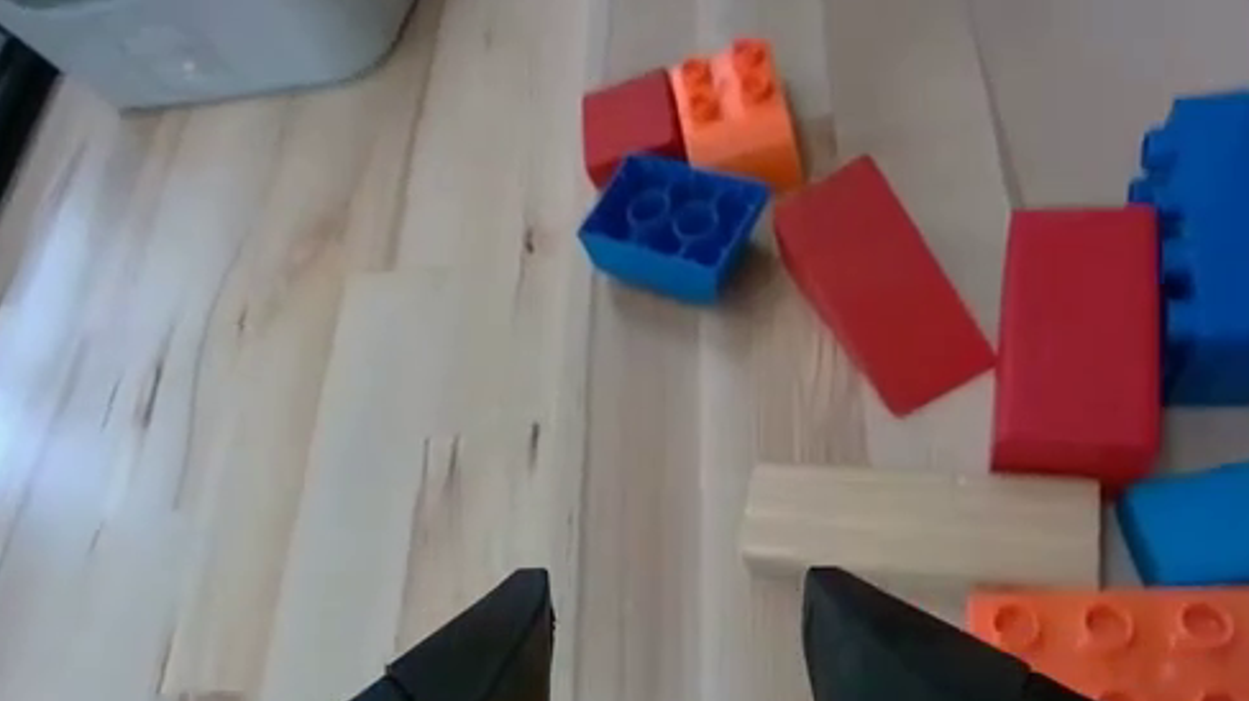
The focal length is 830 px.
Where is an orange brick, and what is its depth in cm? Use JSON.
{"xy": [730, 95], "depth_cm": 25.1}
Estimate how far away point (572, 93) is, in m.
0.306
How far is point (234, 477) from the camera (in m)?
0.281
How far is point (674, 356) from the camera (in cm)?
24.3
